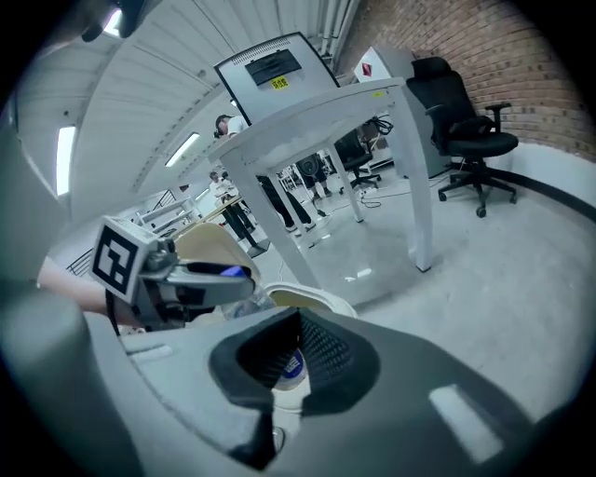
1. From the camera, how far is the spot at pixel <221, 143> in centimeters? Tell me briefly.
Its depth is about 357.0 cm.
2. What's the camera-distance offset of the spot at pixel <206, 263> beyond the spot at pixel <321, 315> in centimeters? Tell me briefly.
The spot at pixel <206, 263> is farther by 9.2 cm.
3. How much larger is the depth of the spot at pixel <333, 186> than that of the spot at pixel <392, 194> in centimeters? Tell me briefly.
By about 151.5 cm.
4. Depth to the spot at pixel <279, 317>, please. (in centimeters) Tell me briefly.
The spot at pixel <279, 317> sits about 8.8 cm away.
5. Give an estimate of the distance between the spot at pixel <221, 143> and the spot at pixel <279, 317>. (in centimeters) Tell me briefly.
Roughly 522.4 cm.
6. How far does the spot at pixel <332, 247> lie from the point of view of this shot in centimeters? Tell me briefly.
Somewhere near 109.9 cm.
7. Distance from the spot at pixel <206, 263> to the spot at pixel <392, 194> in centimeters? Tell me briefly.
About 169.9 cm, straight-line.
